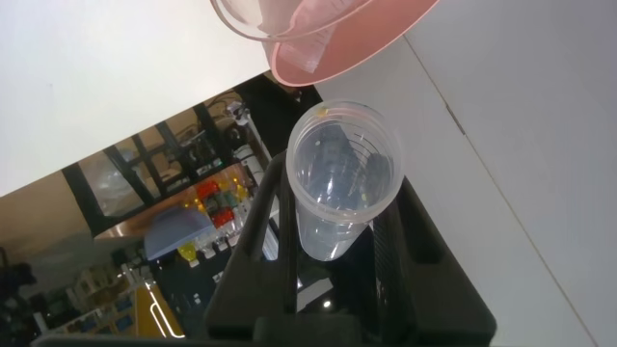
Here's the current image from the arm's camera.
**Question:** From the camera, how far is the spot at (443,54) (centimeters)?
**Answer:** I'd say 37.6 centimeters.

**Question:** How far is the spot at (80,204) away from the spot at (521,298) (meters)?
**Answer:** About 0.954 meters, straight-line.

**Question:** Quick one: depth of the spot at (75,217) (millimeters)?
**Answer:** Close to 2452 millimeters.

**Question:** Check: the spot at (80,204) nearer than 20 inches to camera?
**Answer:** No

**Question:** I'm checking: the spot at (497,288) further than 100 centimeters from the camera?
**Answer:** No

